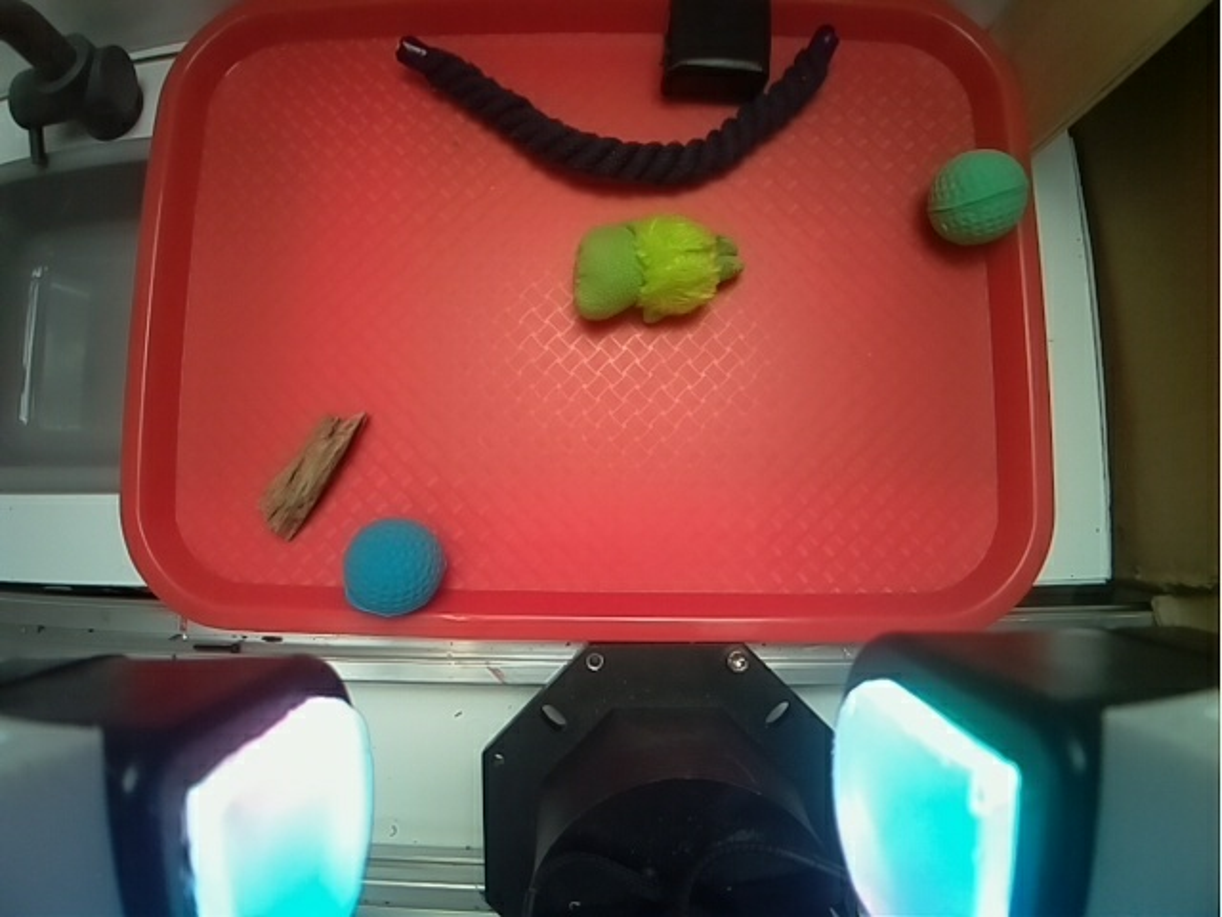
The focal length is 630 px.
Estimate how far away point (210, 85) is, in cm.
30.1
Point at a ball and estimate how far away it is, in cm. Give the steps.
Pixel: (392, 568)
Edges: (342, 568), (445, 568)
Size in the image = 445 - 342 = 103 px
Actual size ~ 4.2 cm
Distance = focal length * actual size / size in the image = 630 * 4.2 / 103 = 25.7 cm
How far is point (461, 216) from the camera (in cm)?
29.5
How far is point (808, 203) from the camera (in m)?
0.289
